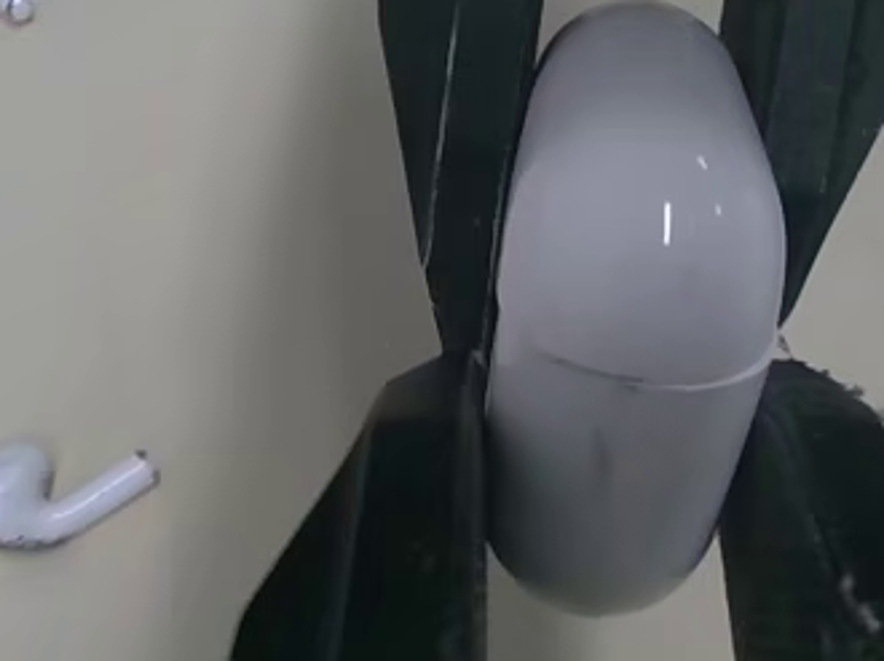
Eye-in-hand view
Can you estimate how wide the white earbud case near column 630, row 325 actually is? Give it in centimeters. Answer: Roughly 1.9 centimeters
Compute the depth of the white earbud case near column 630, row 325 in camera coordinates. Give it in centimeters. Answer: Roughly 7.0 centimeters
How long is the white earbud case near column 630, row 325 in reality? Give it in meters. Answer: Roughly 0.051 meters
